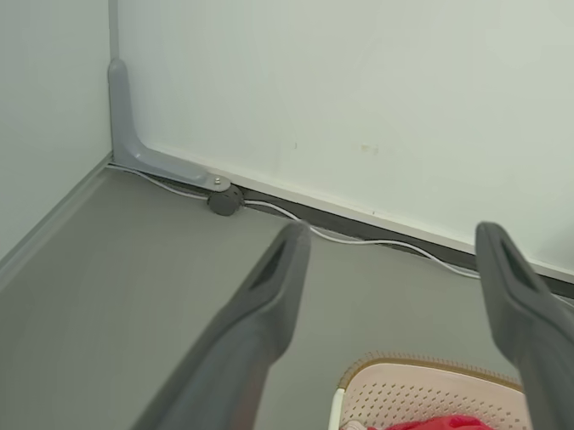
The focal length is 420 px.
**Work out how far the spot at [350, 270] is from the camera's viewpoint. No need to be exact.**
71cm

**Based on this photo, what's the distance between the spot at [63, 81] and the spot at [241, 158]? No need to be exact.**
27cm

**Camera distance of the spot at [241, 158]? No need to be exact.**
72cm

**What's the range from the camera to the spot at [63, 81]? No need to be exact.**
54cm

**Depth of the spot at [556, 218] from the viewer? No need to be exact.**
67cm

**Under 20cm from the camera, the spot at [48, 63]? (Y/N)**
N

